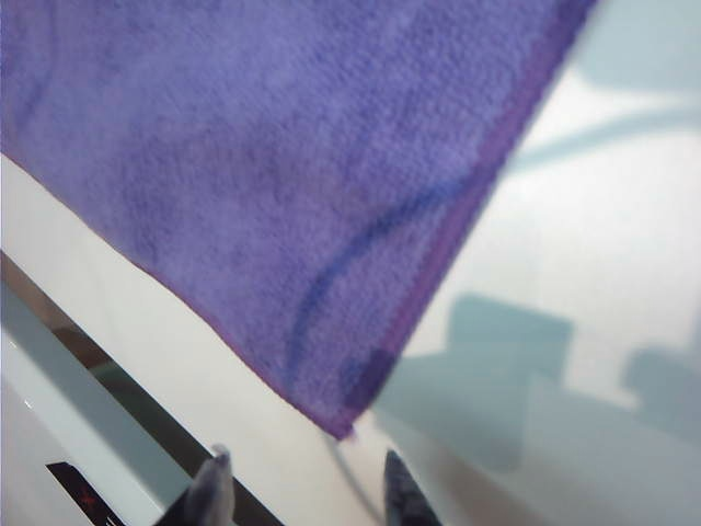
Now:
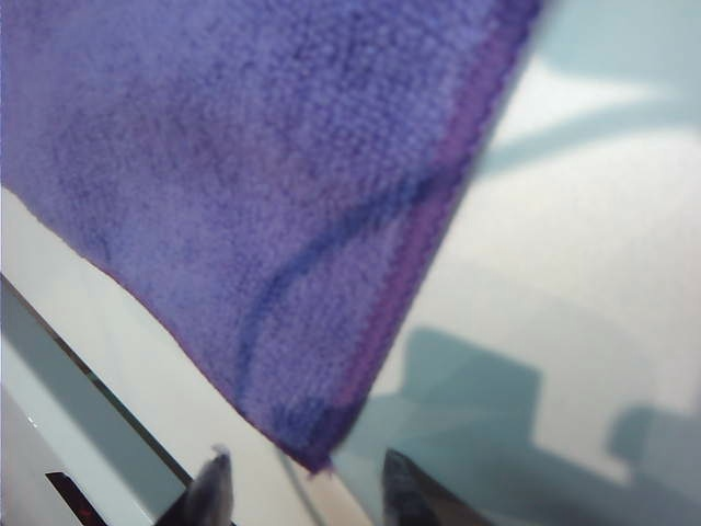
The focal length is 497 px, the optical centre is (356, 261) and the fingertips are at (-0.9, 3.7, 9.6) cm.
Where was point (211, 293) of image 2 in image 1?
[256, 290]
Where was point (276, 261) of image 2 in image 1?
[320, 264]
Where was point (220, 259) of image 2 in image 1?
[268, 262]
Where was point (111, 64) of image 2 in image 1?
[194, 104]
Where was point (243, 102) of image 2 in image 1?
[314, 144]
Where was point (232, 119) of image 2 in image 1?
[302, 156]
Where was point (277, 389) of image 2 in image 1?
[313, 368]
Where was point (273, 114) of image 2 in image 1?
[338, 154]
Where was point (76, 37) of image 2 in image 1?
[151, 77]
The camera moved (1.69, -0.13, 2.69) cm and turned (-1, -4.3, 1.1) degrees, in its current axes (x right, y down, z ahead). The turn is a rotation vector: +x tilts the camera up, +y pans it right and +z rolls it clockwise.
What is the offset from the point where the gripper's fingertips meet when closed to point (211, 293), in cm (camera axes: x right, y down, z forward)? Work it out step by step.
Match in image 1: (256, 290)
Lens distortion: small
With the camera's turn undone = (256, 290) rotated by (1, 4.3, -1.1) degrees = (295, 283)
Disparity in x = 295 - 211 = 84 px
Pixels from centre = 295 - 356 = -61 px
Depth = (focal length × move right - pixels from centre × move ahead) / disparity = (497 × 1.69 - (-61) × 2.69) / 84 = (839.93 - (-164.09)) / 84 = 1004.02 / 84 = 12.0 cm
Right of the camera = (x - centre x) × depth / focal length = (211 - 356) × 12.0 / 497 = -3.5 cm
Down from the camera = (y - centre y) × depth / focal length = (293 - 261) × 12.0 / 497 = 0.8 cm
From the fingertips = (right, down, depth) - fingertips = (-3.5, 0.8, 12.0) - (-0.9, 3.7, 9.6) = (-2.6, -2.9, 2.4) cm
If I closed now, would that point be between the fingertips? no
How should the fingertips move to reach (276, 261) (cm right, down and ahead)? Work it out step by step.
Match in image 1: (320, 264)
Lens distortion: small
With the camera's turn undone = (320, 264) rotated by (1, 4.3, -1.1) degrees = (357, 256)
Disparity in x = 357 - 276 = 81 px
Pixels from centre = 357 - 356 = 1 px
Depth = (focal length × move right - pixels from centre × move ahead) / disparity = (497 × 1.69 - 1 × 2.69) / 81 = (839.93 - 2.69) / 81 = 837.24 / 81 = 10.3 cm
Right of the camera = (x - centre x) × depth / focal length = (276 - 356) × 10.3 / 497 = -1.7 cm
Down from the camera = (y - centre y) × depth / focal length = (261 - 261) × 10.3 / 497 = 0.0 cm
From the fingertips = (right, down, depth) - fingertips = (-1.7, 0.0, 10.3) - (-0.9, 3.7, 9.6) = (-0.8, -3.7, 0.7) cm
If I closed now, would that point be between the fingertips? no
